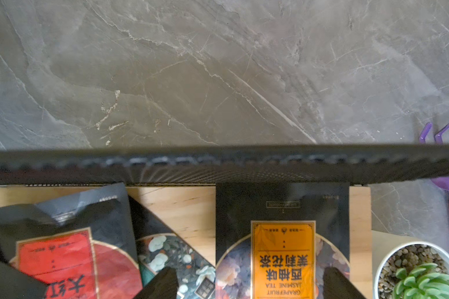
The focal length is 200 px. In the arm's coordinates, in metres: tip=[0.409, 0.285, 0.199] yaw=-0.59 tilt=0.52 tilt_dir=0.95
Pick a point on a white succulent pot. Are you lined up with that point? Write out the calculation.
White succulent pot: pixel (387, 243)
Where the gripper would land: (247, 259)
Error right in the picture ≈ 0.156 m
Error up in the picture ≈ -0.022 m, after correcting for the viewing angle (in raw pixels, the point is above the landing spot)
Picture right, in the arm's axes = (cos(yaw), sin(yaw)) = (cos(-0.59), sin(-0.59)) = (0.831, -0.556)
Picture up, in the arm's axes = (-sin(yaw), cos(yaw)) = (0.556, 0.831)
Move = error right * picture right + error up * picture up = 0.156 * (0.831, -0.556) + (-0.022) * (0.556, 0.831) = (0.117, -0.105) m
Goal = tip + move = (0.409, 0.285) + (0.117, -0.105) = (0.526, 0.180) m
Distance to move = sqrt(0.117^2 + (-0.105)^2) = 0.157 m
Lined up (within 0.02 m)? 0.157 >= 0.02, so no
